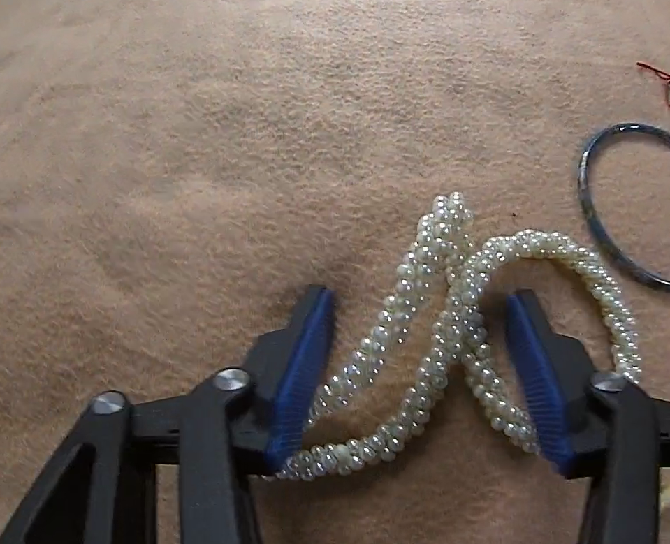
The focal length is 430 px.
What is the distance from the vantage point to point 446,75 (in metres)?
0.15

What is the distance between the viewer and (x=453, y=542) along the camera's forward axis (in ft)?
0.32

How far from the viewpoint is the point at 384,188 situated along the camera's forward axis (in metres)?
0.14

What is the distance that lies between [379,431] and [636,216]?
0.11 m

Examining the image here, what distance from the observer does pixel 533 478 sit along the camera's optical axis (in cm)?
10.1

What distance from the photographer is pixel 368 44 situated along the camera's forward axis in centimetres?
15.9

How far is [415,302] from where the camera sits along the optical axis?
0.10m

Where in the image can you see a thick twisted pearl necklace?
(450,299)

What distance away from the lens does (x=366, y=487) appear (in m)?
0.11

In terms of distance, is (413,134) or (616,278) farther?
(413,134)

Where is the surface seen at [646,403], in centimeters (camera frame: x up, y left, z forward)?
(-2.8, -5.6, 6.3)

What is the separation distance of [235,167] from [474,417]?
10.9 centimetres

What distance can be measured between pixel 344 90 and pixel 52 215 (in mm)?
127

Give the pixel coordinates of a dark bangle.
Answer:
(657, 211)

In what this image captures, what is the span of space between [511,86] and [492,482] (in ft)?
0.46

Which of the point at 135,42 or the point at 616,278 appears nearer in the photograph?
the point at 616,278

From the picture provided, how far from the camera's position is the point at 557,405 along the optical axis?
0.07 meters

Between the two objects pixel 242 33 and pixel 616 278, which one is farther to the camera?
pixel 242 33

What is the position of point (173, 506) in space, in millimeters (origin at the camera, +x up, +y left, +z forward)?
(-70, 50, 108)
